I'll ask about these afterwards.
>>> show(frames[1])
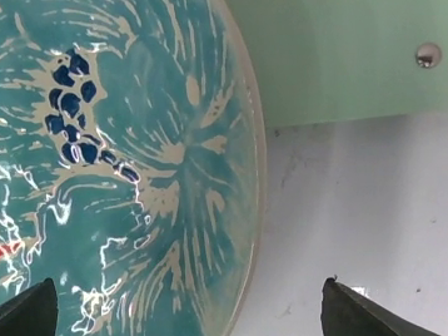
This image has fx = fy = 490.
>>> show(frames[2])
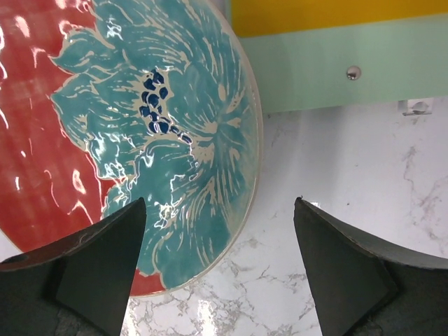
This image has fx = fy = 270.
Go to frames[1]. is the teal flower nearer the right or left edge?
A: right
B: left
B
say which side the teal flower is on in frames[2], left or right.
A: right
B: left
B
